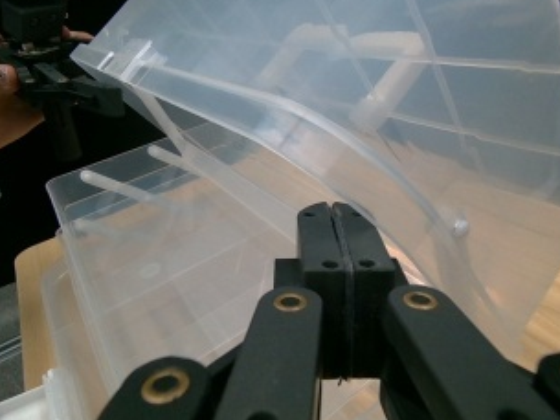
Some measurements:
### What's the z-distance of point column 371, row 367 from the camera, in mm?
roughly 80 millimetres

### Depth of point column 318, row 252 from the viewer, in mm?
roughly 85 millimetres

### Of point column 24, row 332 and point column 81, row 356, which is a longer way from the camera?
point column 24, row 332

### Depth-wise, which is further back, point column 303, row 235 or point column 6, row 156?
point column 6, row 156

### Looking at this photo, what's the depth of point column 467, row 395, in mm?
roughly 49 millimetres

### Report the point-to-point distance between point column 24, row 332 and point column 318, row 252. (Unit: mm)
roughly 458 millimetres

